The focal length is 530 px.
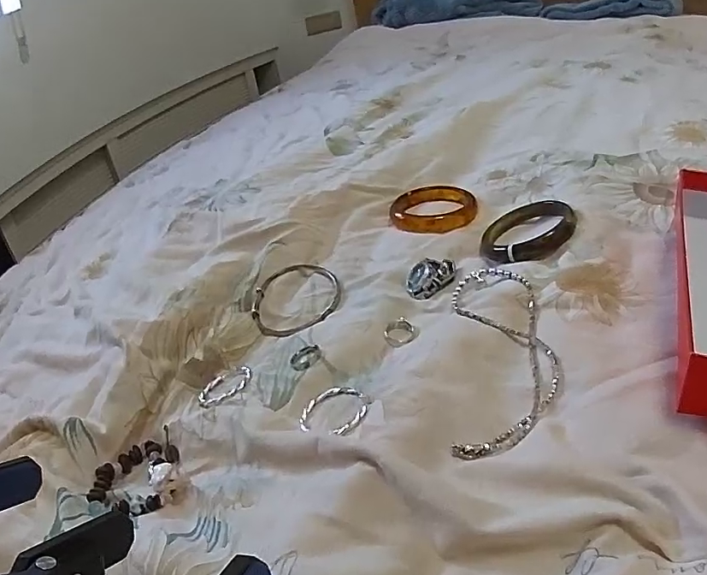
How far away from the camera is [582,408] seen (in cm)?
23.2

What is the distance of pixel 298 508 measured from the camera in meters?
0.215

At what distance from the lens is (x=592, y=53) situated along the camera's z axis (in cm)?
98.0

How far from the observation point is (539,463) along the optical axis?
0.212 metres

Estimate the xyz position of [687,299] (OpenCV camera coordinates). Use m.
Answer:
(0.157, -0.001, 0.216)

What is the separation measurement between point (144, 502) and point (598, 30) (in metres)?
1.372

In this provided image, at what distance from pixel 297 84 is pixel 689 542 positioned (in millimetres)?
1449

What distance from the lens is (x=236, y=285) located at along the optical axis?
0.424 meters

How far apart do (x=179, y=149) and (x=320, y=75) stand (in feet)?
1.555

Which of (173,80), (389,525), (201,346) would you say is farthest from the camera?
(173,80)

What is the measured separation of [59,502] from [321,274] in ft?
0.829

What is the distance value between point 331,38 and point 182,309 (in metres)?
2.031

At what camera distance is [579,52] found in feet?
3.276

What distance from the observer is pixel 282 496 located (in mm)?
231

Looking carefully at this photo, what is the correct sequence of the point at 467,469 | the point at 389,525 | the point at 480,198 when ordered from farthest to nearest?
1. the point at 480,198
2. the point at 467,469
3. the point at 389,525

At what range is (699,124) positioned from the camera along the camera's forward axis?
1.741ft

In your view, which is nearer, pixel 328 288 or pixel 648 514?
pixel 648 514

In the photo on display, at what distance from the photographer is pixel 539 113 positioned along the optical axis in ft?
2.084

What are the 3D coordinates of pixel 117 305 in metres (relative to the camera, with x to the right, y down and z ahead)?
(-0.218, 0.005, 0.450)

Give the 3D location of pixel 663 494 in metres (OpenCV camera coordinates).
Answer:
(0.125, 0.082, 0.174)

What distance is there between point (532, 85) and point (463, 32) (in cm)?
71.0

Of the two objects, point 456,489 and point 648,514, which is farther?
point 456,489

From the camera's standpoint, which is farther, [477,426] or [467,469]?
[477,426]
